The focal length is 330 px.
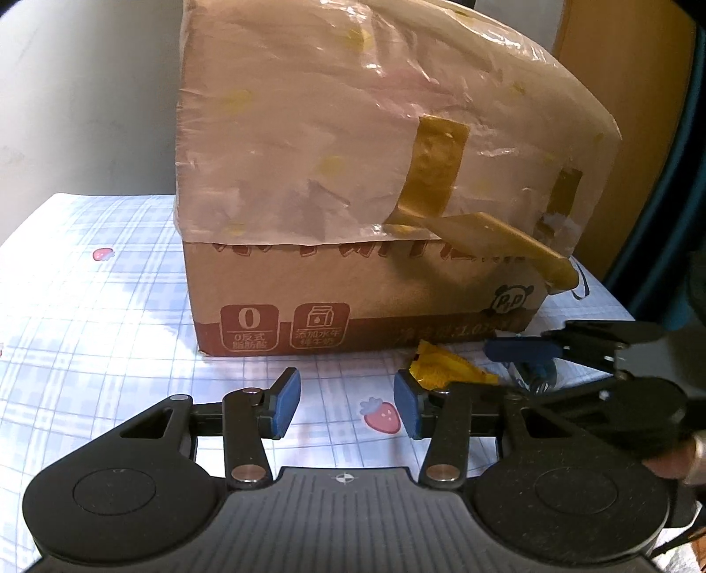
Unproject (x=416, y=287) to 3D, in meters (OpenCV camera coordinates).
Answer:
(0.046, -0.006, 0.207)

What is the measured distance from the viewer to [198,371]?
0.666ft

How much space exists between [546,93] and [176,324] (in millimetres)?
289

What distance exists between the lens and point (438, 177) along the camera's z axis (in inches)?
6.08

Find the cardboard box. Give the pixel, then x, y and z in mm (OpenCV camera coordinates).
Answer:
(353, 282), at (5, -8, 191)

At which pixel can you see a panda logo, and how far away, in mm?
(511, 300), 246 mm

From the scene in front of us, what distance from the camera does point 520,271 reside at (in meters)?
0.224

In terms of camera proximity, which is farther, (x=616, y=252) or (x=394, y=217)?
(x=616, y=252)

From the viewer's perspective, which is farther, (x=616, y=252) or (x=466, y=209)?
(x=616, y=252)

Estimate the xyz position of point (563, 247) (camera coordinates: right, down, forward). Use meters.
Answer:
(0.175, -0.039, 0.219)

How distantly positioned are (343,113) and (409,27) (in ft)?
0.162

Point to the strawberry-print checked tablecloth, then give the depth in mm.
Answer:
(101,325), 208 mm

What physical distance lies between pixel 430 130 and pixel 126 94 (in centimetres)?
115.1

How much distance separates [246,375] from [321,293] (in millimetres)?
77

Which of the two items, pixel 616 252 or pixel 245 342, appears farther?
pixel 616 252

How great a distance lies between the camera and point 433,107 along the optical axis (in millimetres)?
128

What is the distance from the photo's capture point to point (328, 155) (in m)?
0.135

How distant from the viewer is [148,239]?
0.987ft

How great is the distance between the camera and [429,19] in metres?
0.096

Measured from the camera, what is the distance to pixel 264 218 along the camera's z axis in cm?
14.9
